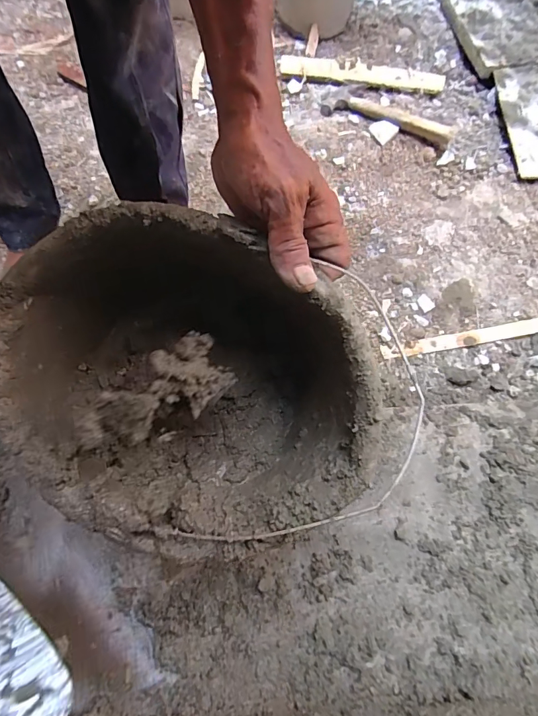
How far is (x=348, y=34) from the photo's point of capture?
1.200 meters

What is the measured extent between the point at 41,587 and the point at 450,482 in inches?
19.12

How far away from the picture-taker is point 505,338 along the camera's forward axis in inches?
28.47

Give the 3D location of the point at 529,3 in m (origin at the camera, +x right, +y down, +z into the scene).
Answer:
(0.726, -0.994, 1.169)

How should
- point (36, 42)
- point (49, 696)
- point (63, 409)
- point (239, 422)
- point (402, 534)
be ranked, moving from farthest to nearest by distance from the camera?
1. point (36, 42)
2. point (402, 534)
3. point (239, 422)
4. point (63, 409)
5. point (49, 696)

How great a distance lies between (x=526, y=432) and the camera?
0.577 metres

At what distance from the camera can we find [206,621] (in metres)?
0.415

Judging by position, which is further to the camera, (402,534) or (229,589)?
(402,534)

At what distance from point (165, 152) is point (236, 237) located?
1.179ft

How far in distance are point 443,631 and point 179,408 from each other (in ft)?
1.184

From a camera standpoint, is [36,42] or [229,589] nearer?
[229,589]

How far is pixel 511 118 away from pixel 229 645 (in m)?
1.188

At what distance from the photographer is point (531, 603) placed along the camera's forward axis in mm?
455

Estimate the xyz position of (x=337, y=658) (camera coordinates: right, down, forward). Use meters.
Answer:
(0.066, 0.296, 0.412)

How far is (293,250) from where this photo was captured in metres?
0.288

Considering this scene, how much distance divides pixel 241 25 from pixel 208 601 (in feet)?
1.650

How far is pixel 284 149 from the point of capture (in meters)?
0.276

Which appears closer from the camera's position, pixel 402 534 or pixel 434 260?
pixel 402 534

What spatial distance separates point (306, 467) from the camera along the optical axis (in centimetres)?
37.9

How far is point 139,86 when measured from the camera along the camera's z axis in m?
0.480

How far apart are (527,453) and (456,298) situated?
29.9cm

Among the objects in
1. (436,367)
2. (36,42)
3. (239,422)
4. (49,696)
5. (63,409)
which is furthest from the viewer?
(36,42)

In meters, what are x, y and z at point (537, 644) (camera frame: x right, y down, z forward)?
(0.274, 0.293, 0.436)
